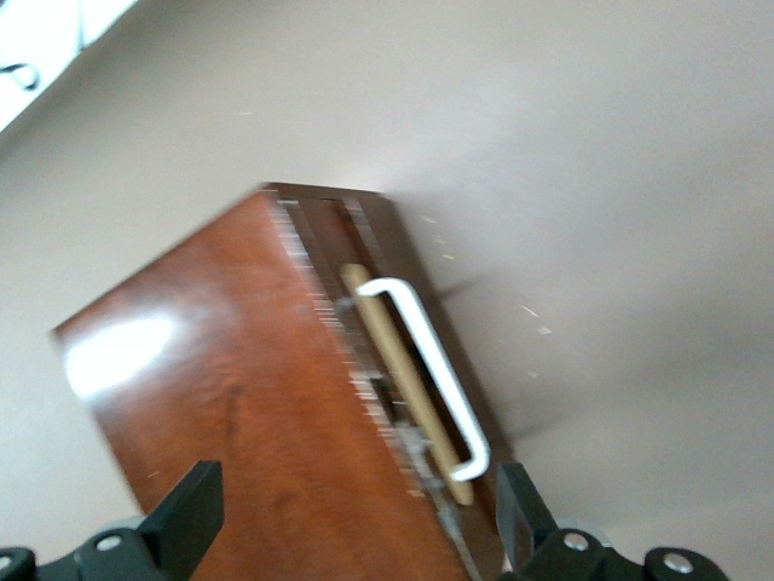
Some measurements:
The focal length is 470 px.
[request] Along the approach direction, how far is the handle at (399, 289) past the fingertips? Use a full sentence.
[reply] Along the gripper's pointing direction, the handle at (399, 289) lies ahead of the fingertips by 188 millimetres.
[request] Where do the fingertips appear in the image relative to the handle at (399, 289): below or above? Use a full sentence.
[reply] The fingertips appear below the handle at (399, 289) in the image.
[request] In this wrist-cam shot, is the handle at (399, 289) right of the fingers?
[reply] yep
